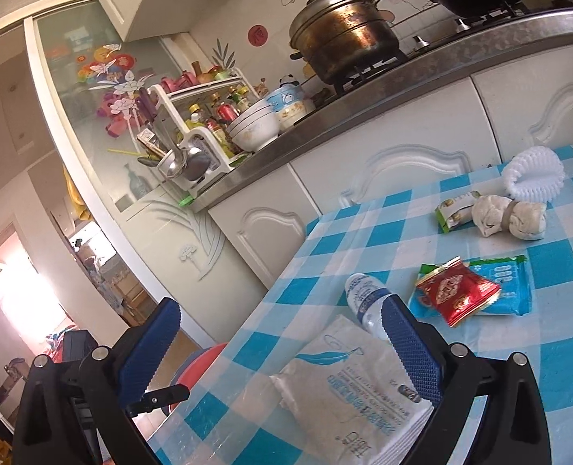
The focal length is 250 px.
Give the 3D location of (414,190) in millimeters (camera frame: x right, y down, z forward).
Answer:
(233, -75, 407)

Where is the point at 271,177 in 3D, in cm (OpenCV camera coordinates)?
(-3.6, -13.3, 59.1)

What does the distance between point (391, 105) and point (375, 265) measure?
26.3 cm

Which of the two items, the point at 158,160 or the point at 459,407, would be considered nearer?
the point at 459,407

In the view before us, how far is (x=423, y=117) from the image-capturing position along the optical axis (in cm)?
33.7

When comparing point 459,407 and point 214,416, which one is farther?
point 214,416

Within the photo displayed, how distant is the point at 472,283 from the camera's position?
148mm

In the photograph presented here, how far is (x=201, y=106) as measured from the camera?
2.314ft

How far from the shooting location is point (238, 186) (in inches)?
26.69

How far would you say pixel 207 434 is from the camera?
7.88 inches

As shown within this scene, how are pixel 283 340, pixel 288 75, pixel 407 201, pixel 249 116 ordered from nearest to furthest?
pixel 283 340, pixel 407 201, pixel 249 116, pixel 288 75

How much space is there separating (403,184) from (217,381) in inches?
17.66

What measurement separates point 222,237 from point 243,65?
0.796 m

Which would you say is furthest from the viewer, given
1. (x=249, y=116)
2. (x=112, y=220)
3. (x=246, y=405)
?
(x=112, y=220)

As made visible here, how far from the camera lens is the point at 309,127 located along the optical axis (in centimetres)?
43.5

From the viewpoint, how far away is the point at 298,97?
0.678m

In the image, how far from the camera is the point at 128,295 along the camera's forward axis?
2.195m

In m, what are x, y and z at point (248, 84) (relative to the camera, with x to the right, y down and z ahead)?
(-0.149, -0.584, 0.857)

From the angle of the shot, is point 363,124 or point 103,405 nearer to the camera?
point 103,405

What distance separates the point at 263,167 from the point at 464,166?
1.383ft

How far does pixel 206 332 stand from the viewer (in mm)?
811

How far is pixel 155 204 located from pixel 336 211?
2.043 feet

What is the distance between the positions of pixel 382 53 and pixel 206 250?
0.839 metres
